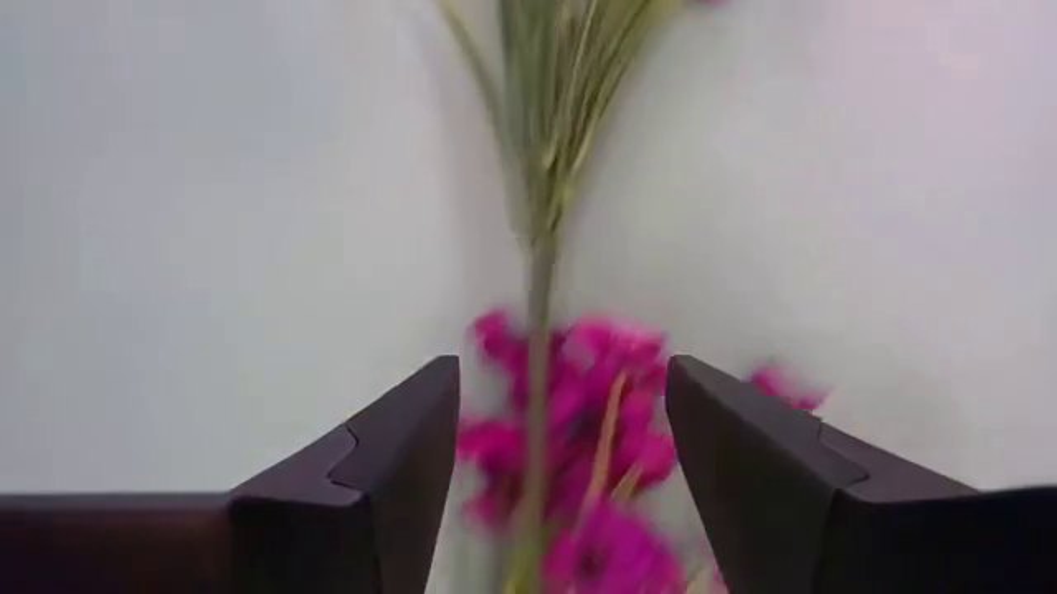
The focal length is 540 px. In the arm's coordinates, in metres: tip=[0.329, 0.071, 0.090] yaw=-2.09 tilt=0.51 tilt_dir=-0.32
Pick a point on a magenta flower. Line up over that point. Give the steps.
Magenta flower: pixel (611, 558)
Where the gripper would land: (582, 376)
Offset right in the picture ≈ 0.009 m
Offset up in the picture ≈ -0.057 m
Picture right, in the arm's axes = (cos(yaw), sin(yaw)) = (cos(-2.09), sin(-2.09)) = (-0.496, -0.868)
Picture up, in the arm's axes = (-sin(yaw), cos(yaw)) = (0.868, -0.496)
Move = offset right * picture right + offset up * picture up = 0.009 * (-0.496, -0.868) + (-0.057) * (0.868, -0.496) = (-0.054, 0.020) m
Goal = tip + move = (0.329, 0.071) + (-0.054, 0.020) = (0.275, 0.091) m
Length of the move = sqrt((-0.054)^2 + 0.020^2) = 0.058 m
Lined up before the move (within 0.02 m)? 0.058 >= 0.02, so no
